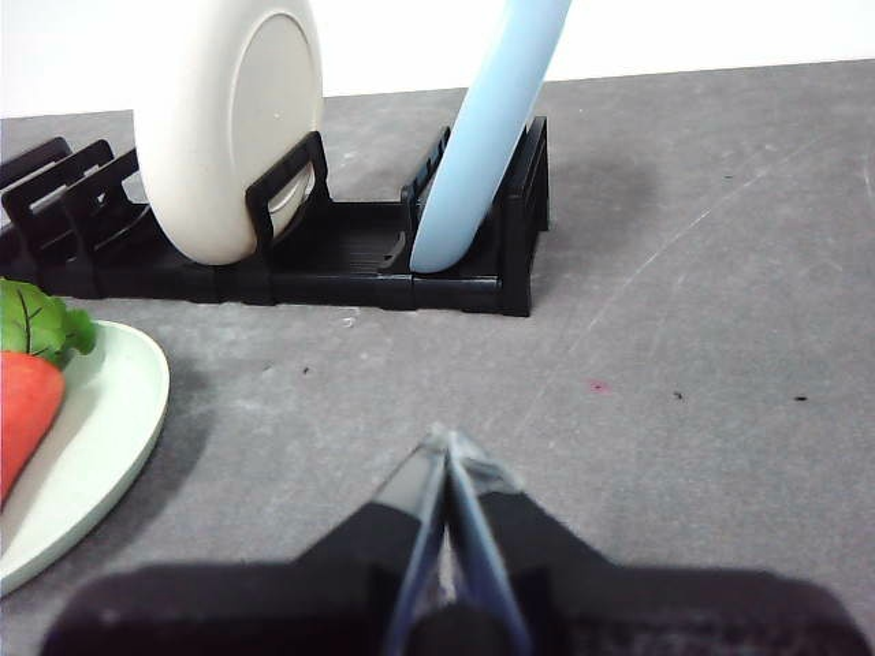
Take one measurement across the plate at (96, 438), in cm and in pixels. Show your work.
Actual size: about 13.6 cm
Opposite edges: (36, 575), (143, 333)
Size in the image = sqrt((143 - 36)^2 + (575 - 333)^2) = 265 px
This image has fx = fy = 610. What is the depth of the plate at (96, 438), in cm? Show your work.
Depth = focal length * actual size / size in the image = 610 * 13.6 / 265 = 31.3 cm
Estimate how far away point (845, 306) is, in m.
0.334
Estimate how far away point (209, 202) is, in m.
0.340
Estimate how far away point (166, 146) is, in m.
0.304
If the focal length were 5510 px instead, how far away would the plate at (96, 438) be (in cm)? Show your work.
Depth = focal length * actual size / size in the image = 5510 * 13.6 / 265 = 282.8 cm
